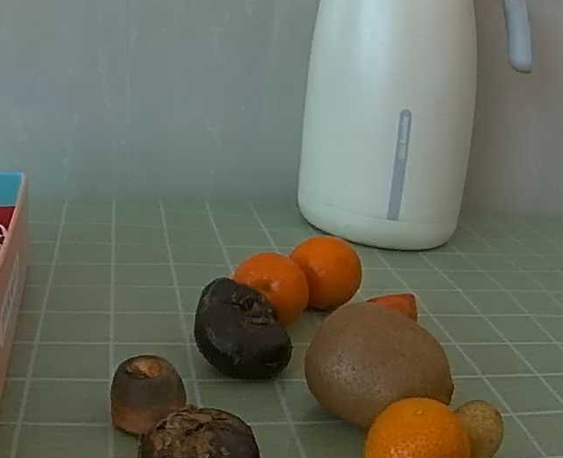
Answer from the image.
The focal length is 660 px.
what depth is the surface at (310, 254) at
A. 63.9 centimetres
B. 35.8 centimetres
B
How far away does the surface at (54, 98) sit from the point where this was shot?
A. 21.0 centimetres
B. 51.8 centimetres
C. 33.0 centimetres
B
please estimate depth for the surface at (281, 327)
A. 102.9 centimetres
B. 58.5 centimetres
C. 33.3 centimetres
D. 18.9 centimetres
C
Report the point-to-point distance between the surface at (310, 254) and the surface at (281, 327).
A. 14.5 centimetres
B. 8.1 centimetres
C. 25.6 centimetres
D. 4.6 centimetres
D
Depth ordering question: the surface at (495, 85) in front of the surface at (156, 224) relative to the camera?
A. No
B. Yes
A
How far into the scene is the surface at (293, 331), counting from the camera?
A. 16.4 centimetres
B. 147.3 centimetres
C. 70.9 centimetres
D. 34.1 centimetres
D
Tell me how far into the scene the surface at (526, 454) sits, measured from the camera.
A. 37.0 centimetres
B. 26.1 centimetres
B
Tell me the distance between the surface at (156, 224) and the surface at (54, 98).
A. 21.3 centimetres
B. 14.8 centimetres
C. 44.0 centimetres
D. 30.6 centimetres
B
